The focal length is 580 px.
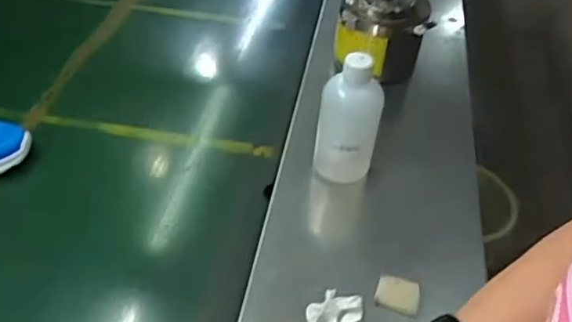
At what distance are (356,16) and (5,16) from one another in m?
0.836

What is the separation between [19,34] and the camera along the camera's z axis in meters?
1.318

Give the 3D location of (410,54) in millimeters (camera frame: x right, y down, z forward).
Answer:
(204, -177, 948)

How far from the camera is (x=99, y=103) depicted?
47.47 inches

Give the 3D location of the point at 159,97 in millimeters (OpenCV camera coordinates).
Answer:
(-282, -143, 1265)

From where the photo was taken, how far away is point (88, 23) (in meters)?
1.324

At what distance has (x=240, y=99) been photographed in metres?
1.369

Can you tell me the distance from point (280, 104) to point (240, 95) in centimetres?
10.4

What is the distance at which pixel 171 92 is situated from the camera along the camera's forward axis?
4.161 ft

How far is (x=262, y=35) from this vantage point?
1221mm

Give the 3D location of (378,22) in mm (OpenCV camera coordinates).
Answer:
(149, -225, 923)

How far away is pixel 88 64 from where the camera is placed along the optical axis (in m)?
1.128

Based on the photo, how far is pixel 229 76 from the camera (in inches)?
52.99

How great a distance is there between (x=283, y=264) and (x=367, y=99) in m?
0.223

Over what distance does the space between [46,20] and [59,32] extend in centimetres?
4.4

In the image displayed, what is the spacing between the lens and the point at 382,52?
3.045 feet

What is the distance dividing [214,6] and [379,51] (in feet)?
2.137
